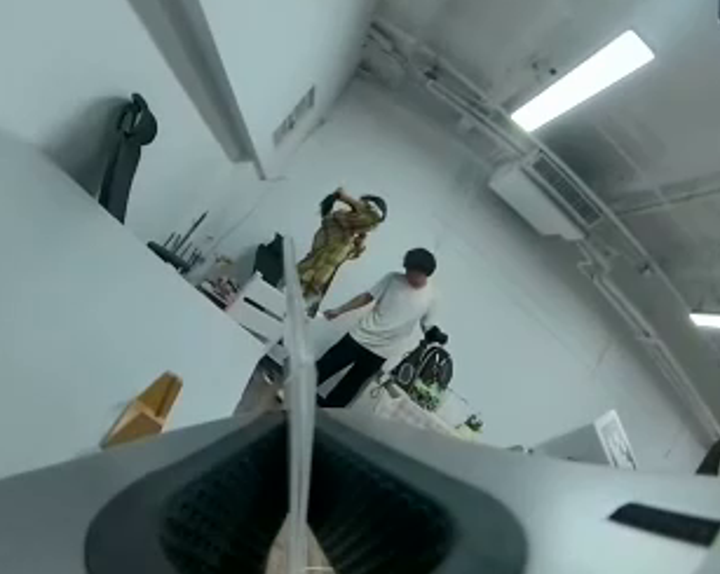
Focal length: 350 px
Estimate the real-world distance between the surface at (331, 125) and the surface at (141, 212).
212 centimetres
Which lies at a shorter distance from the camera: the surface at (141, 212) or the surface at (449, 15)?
The surface at (141, 212)
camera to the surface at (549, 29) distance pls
185 centimetres
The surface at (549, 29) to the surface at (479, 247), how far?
202 centimetres
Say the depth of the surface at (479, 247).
347 centimetres
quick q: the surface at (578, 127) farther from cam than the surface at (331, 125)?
No
